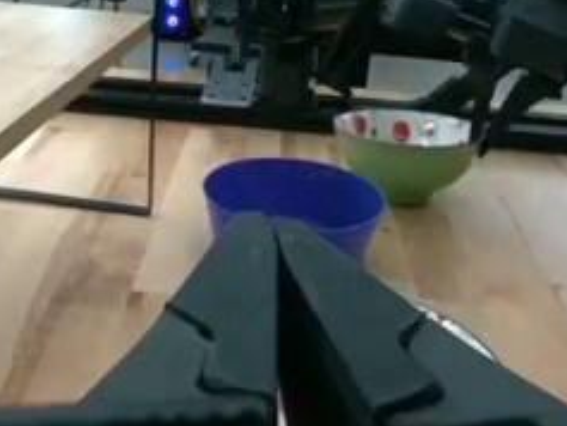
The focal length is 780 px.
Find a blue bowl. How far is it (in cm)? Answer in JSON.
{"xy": [295, 190], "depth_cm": 55.9}
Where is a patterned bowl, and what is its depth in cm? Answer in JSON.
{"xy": [407, 149], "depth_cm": 59.6}
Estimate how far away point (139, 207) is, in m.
0.597
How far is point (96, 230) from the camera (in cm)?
55.3
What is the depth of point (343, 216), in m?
0.543
